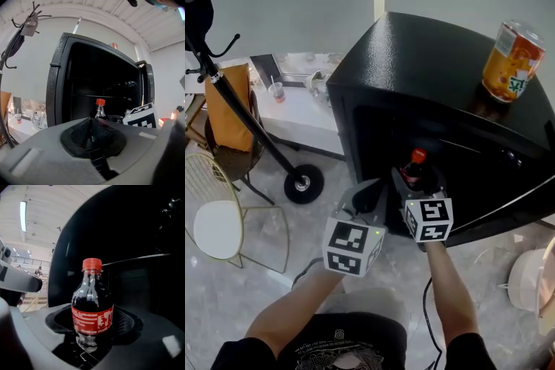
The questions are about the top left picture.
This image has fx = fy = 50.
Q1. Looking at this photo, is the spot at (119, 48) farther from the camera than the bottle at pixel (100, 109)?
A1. yes

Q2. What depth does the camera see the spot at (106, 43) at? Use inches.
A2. Approximately 31 in.

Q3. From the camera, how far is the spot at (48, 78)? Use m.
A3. It's about 0.09 m away.

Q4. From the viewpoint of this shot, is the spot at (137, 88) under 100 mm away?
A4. no

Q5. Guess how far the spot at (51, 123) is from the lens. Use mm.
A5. 90 mm.

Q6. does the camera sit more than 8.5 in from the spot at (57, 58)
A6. no

